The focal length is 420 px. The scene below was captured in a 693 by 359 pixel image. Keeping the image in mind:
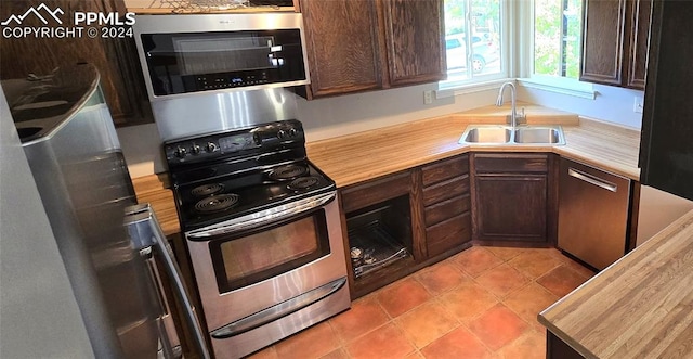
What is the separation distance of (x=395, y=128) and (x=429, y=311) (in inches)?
54.9

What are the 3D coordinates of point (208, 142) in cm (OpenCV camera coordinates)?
(-82, -22, 253)

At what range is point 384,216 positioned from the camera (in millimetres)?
3166

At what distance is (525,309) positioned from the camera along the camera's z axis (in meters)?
2.53

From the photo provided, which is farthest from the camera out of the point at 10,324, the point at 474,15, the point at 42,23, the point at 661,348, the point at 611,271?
the point at 474,15

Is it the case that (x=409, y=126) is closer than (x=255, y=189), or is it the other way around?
(x=255, y=189)

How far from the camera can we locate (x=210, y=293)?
2191 mm

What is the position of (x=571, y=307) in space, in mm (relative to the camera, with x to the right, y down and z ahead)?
(655, 372, 1232)

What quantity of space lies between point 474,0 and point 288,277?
2.70m

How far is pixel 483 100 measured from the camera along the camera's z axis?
3680mm

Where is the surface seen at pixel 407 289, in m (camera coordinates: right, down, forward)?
(0.41, 0.73, 2.84)

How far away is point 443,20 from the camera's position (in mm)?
2883

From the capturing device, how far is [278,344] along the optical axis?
2.47 meters

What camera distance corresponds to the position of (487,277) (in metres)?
2.88

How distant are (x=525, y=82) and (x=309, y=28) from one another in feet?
6.97

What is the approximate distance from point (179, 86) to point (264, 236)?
0.90 meters

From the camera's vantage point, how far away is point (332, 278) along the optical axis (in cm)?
255

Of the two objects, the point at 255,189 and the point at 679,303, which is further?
the point at 255,189

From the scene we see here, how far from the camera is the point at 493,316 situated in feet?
8.23

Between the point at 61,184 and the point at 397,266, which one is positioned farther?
the point at 397,266

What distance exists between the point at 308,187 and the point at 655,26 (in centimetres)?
195

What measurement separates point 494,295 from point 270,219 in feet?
4.97

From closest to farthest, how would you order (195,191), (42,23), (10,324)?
(10,324) < (42,23) < (195,191)
